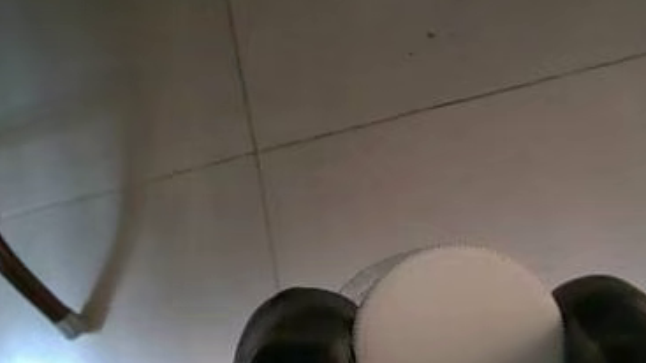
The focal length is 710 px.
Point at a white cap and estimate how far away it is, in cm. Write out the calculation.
Pixel: (458, 330)
Opposite edges: (356, 355), (562, 355)
Span in pixels = 562 - 356 = 206 px
True span ≈ 2.5 cm
Distance from the camera = focal length × true span / span in pixels = 710 × 2.5 / 206 = 8.6 cm
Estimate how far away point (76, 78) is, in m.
0.764
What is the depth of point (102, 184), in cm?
73.6
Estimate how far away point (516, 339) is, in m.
0.086
